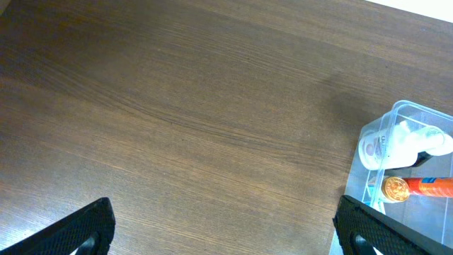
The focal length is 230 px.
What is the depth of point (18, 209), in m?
0.383
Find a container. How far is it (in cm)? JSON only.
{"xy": [409, 134], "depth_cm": 32.8}
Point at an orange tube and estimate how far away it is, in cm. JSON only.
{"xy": [432, 187], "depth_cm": 33.3}
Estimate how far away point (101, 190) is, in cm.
39.7
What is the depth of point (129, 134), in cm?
42.7
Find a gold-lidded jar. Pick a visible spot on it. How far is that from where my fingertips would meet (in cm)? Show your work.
Where the fingertips would meet: pixel (225, 209), depth ≈ 9.5 cm
Gold-lidded jar: pixel (395, 187), depth ≈ 36.5 cm
Forward = object depth - fingertip depth = 36.5 - 9.5 = 27.0 cm
Right of the fingertips ≈ 27.1 cm
Down from the fingertips ≈ 6.2 cm
Straight-line distance = √(forward² + right² + down²) = √(27.0² + 27.1² + 6.2²) = 38.8 cm
